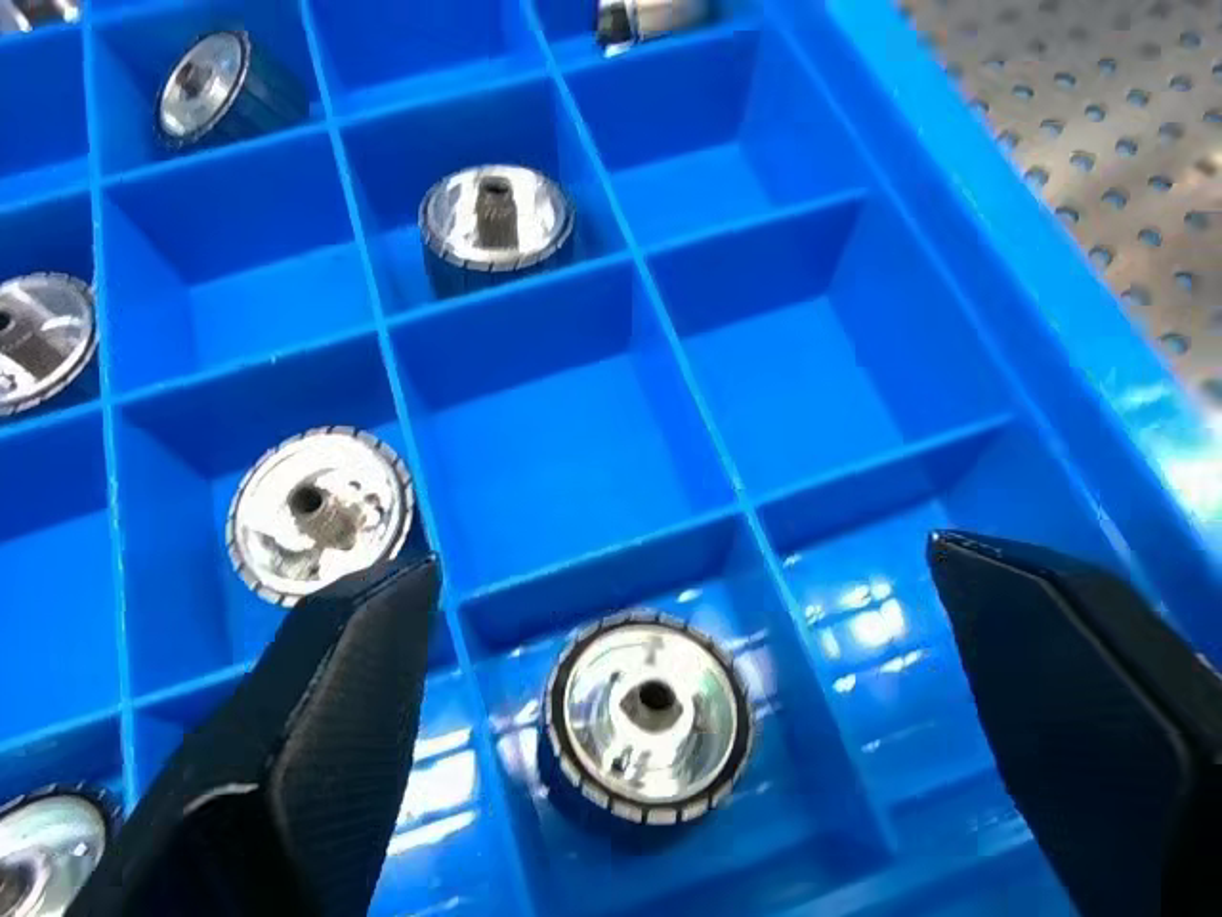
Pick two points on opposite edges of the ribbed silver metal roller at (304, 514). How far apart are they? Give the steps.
Real span ≈ 4.0 cm
Edge pixels: (229, 551), (405, 467)
Span in pixels = √((405 - 229)² + (551 - 467)²) = 195 px
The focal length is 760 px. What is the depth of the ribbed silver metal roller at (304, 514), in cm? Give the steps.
Distance = focal length × real span / span in pixels = 760 × 4.0 / 195 = 15.6 cm
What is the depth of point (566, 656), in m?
0.15
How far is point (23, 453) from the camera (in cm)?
16.1
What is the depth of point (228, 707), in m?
0.07
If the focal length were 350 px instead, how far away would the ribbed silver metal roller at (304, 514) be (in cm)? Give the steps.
Distance = focal length × real span / span in pixels = 350 × 4.0 / 195 = 7.2 cm
